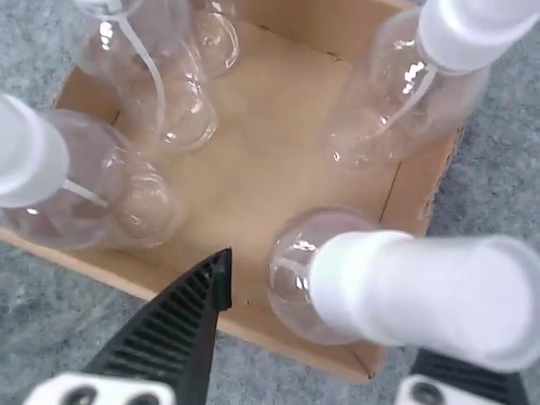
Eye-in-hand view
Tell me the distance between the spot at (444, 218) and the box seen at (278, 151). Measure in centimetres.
About 9.5 cm apart.
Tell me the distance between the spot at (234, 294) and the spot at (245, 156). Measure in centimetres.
About 7.3 cm apart.
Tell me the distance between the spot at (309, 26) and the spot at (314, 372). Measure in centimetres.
About 17.6 cm apart.
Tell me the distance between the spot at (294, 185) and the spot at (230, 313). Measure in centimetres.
About 7.8 cm apart.
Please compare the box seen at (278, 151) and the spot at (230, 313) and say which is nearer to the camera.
The spot at (230, 313) is closer to the camera.
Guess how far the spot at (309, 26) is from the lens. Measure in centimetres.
The spot at (309, 26) sits about 19.8 cm away.
